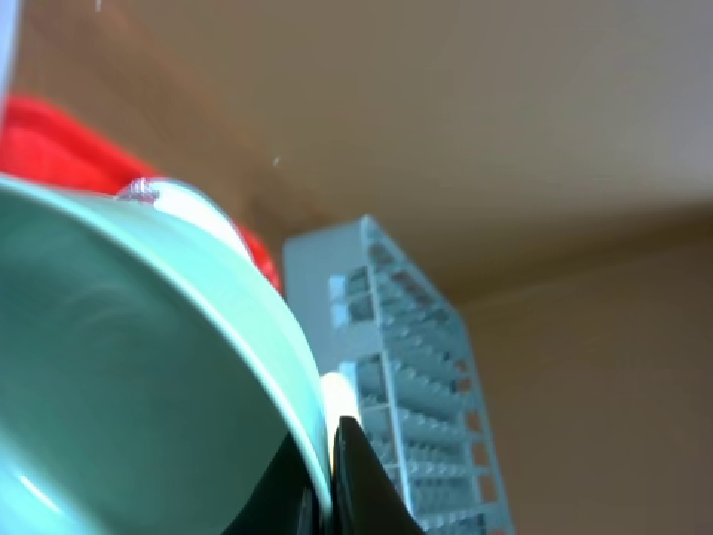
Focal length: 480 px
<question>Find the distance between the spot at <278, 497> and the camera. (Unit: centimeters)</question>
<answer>It's 6.2 cm away.</answer>
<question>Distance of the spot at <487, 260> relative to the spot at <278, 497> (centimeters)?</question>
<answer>Straight line: 93.1 cm.</answer>
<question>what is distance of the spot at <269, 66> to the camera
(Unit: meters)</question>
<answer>About 0.497 m from the camera.</answer>
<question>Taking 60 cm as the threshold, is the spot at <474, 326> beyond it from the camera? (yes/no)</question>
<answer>yes</answer>
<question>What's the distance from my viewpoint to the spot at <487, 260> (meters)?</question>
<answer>0.954 m from the camera.</answer>
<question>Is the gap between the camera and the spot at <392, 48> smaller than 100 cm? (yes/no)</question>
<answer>yes</answer>
